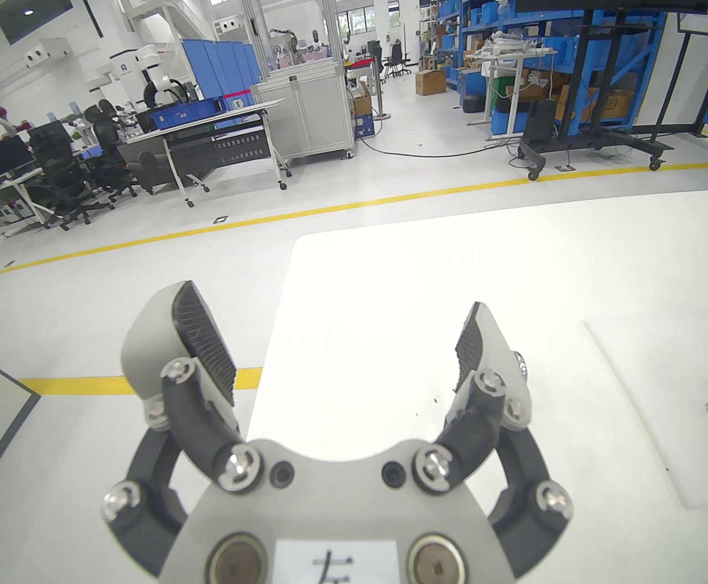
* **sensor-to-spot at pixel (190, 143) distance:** 261 cm.
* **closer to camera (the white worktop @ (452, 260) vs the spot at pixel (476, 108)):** The white worktop @ (452, 260).
